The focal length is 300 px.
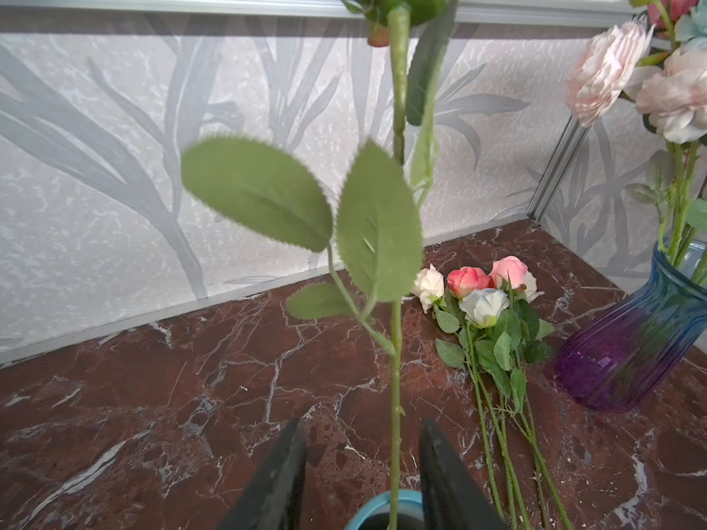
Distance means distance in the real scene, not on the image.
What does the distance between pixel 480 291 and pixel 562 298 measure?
225 mm

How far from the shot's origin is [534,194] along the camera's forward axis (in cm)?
75.4

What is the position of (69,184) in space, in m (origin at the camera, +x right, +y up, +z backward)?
(-0.342, 0.091, -0.367)

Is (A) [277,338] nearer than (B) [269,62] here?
No

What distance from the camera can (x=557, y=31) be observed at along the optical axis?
49.6 centimetres

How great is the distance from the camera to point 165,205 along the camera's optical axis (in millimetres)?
426

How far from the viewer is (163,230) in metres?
0.446

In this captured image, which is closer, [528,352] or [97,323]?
[528,352]

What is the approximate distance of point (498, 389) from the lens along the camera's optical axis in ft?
1.306

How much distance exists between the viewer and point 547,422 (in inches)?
15.65

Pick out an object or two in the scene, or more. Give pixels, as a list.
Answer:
- rose stem (395, 390)

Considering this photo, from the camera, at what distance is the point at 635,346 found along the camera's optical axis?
34.7cm

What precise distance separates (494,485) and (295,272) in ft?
1.437

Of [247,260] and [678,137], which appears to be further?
[247,260]

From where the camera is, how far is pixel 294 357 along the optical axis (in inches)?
17.72

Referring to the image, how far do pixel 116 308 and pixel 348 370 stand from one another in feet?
1.265

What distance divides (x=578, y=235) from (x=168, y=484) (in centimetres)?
89.0

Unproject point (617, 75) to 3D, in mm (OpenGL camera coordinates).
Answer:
(223, 149, -243)
